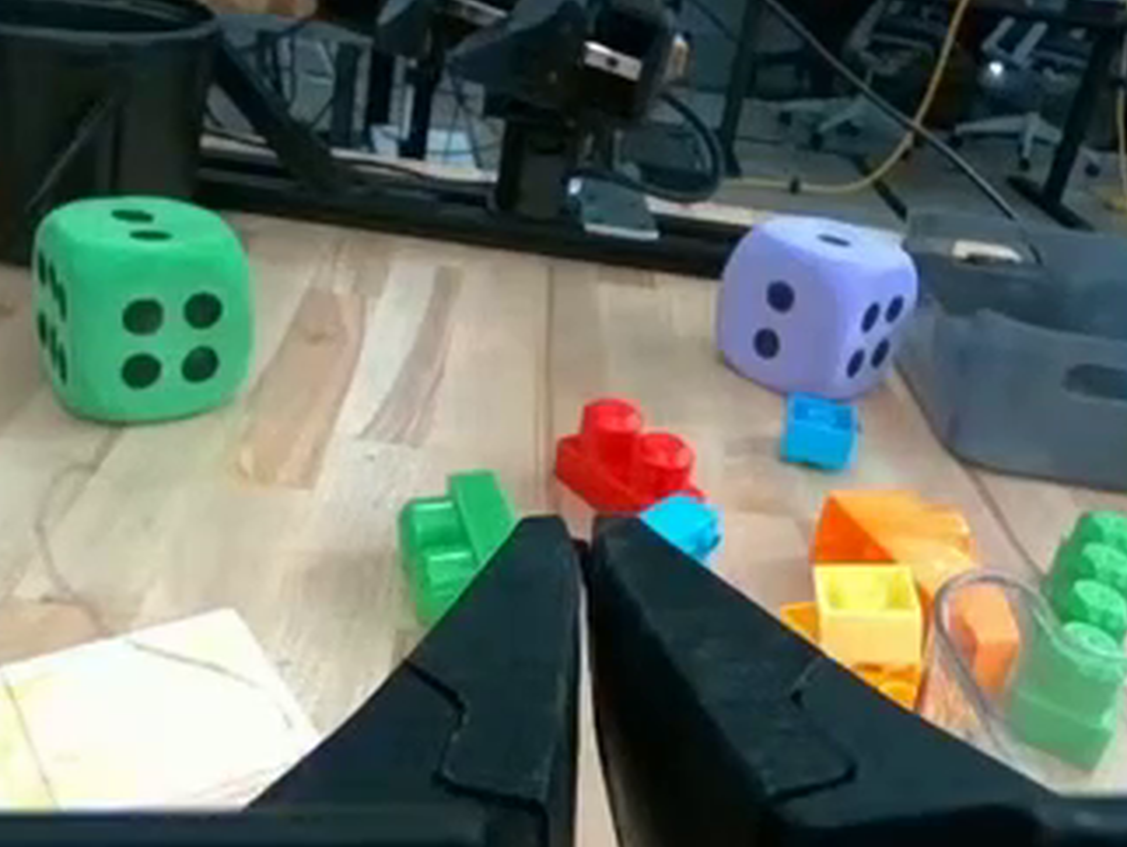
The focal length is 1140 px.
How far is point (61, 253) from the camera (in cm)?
47.7
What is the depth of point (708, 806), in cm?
7.0
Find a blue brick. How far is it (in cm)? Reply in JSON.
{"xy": [824, 421], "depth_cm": 55.0}
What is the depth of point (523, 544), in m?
0.10
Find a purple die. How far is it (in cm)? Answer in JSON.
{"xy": [824, 285], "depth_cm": 59.5}
